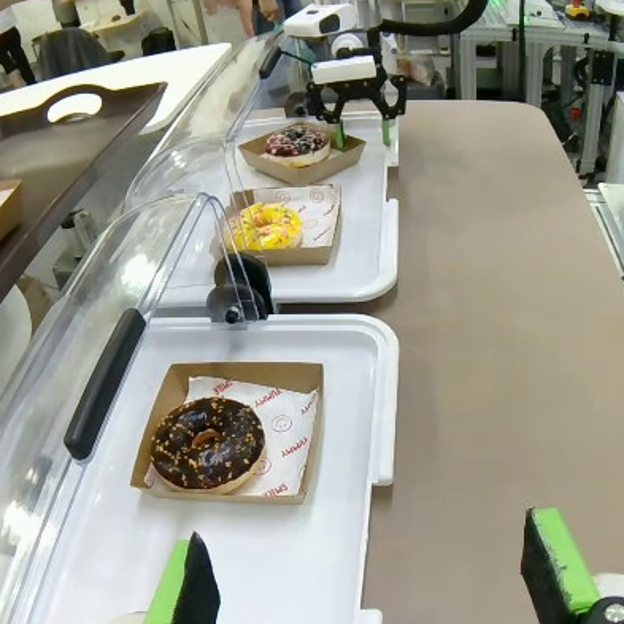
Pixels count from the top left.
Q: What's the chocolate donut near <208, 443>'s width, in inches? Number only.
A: 3.5
